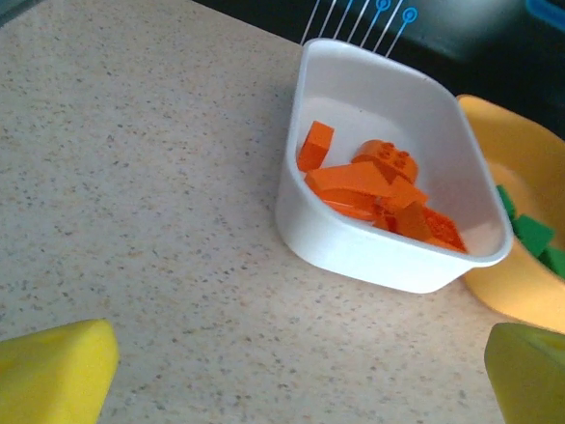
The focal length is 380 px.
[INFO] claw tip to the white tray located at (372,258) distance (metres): 0.143
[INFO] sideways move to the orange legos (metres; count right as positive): 0.055
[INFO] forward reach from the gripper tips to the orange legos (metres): 0.201
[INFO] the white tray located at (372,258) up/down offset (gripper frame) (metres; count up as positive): -0.061
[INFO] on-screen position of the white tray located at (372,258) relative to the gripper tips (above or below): above
